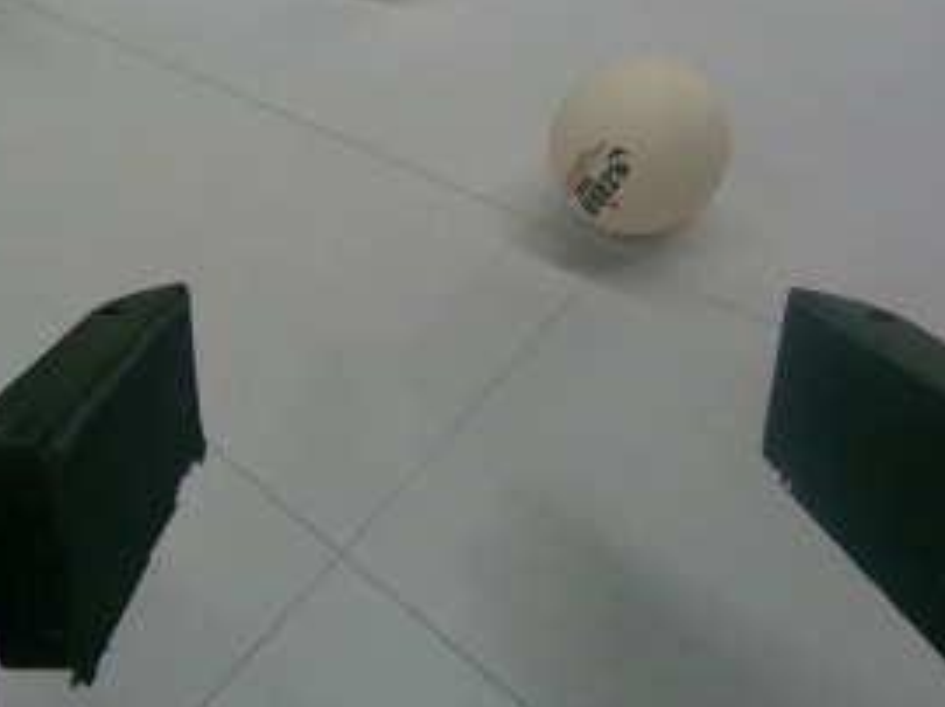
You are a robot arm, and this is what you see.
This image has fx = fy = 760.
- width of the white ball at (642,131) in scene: 37 mm
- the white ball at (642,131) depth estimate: 155 mm
